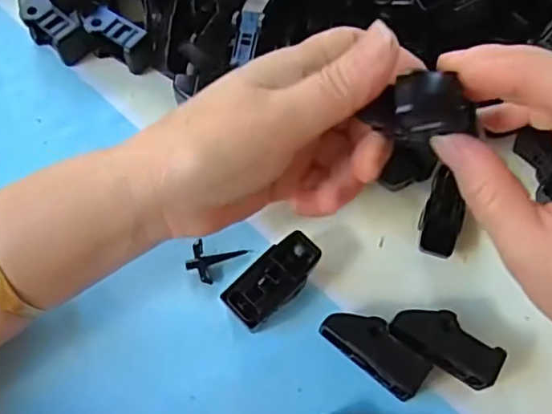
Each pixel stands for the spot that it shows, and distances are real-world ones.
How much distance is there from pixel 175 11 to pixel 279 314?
175 millimetres

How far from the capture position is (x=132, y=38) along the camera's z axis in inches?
12.72

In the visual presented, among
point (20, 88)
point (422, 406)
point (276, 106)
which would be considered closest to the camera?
point (276, 106)

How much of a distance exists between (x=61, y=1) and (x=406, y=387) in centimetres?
27.2

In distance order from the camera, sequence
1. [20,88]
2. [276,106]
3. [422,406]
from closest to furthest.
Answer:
[276,106]
[422,406]
[20,88]

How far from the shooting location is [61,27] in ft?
1.063

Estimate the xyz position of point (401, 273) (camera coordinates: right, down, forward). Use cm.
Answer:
(6.2, 3.3, 29.0)

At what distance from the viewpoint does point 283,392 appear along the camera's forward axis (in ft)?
0.877

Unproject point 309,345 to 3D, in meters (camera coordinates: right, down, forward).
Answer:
(0.016, 0.065, 0.276)

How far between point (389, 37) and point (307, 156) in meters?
0.074

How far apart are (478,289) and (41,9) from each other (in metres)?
0.278

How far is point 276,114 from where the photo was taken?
20.6 centimetres

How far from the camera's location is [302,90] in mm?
208

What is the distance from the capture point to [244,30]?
0.298 metres

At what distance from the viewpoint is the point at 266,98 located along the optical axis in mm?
208

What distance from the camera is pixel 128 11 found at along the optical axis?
1.173 feet

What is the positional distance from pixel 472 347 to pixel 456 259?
0.050 meters

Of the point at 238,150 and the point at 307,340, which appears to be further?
the point at 307,340

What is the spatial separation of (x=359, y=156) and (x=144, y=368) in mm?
138

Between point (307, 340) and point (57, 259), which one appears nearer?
point (57, 259)

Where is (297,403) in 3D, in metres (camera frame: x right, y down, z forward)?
(0.010, 0.089, 0.266)

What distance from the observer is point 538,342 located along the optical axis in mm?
271

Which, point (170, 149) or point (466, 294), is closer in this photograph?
point (170, 149)
